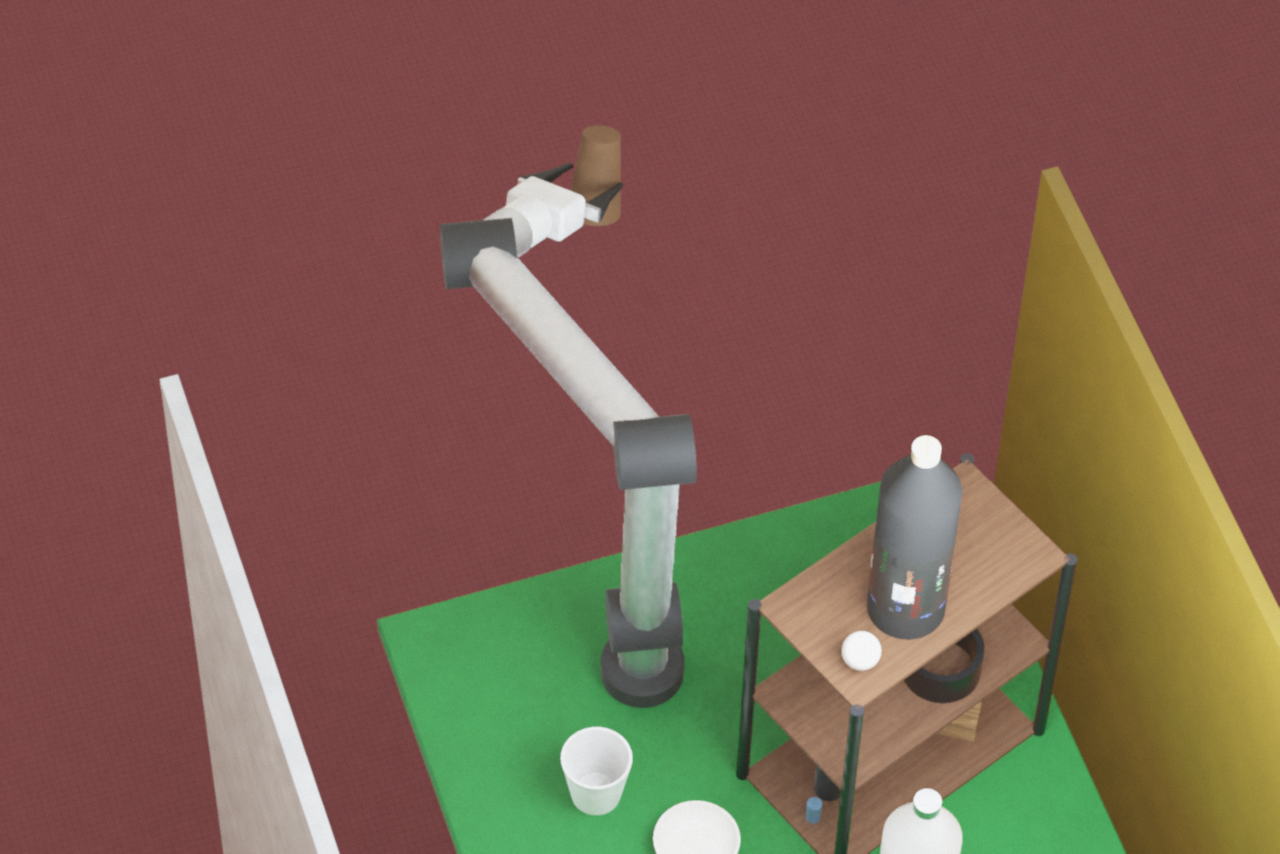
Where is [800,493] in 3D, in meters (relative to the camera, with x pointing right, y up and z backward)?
(0.242, -0.100, -6.295)

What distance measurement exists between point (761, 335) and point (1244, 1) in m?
1.063

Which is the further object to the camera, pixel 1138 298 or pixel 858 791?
pixel 1138 298

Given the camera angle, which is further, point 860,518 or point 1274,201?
point 1274,201

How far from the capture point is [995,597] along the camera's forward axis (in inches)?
182.99

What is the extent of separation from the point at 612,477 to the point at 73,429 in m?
0.824

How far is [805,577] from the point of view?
15.285 ft

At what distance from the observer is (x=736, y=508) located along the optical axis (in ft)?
20.596

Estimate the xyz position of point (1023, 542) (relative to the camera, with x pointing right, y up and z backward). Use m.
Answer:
(0.432, -0.130, -4.691)

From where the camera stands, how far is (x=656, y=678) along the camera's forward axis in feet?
16.337

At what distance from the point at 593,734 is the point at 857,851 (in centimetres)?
33.8

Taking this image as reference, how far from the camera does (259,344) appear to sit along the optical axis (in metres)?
6.437

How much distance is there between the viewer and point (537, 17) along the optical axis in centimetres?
682.4

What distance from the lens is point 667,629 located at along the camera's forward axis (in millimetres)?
4887

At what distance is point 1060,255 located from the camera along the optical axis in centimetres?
479.5

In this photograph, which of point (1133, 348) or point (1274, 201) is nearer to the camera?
point (1133, 348)

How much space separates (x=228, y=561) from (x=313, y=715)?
65.76 inches
